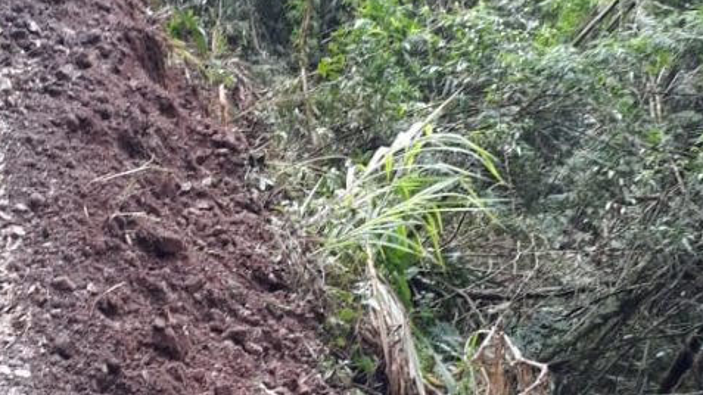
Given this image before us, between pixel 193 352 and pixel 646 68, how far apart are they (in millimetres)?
2494

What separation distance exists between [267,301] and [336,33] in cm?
267

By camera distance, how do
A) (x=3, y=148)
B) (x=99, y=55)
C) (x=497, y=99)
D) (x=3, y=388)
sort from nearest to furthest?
1. (x=3, y=388)
2. (x=3, y=148)
3. (x=99, y=55)
4. (x=497, y=99)

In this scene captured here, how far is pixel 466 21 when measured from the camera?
5.05 metres

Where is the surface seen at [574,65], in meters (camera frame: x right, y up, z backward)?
(1.00, 0.59, -4.48)

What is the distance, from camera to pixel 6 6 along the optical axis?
402 cm

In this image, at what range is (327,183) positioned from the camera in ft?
14.3

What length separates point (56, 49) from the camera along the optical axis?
12.9 feet

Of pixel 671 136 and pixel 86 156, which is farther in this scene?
pixel 671 136

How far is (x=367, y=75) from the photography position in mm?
5285

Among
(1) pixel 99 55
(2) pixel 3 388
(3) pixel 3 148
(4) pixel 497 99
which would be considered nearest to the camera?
(2) pixel 3 388

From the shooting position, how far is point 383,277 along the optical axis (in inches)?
152

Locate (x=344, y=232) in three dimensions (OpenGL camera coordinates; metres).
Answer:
(-0.03, -0.14, -3.84)

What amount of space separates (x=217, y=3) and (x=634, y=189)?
3.09m

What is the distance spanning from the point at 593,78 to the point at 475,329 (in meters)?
1.25

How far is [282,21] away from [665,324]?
3397 mm

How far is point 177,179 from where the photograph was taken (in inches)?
153

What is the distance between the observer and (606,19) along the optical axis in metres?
5.54

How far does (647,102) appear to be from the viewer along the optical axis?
14.8 feet

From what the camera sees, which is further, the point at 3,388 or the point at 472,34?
the point at 472,34

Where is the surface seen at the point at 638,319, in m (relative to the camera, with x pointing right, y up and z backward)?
(1.29, -0.55, -4.50)

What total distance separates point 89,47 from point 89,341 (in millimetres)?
1691

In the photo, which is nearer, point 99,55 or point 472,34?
point 99,55
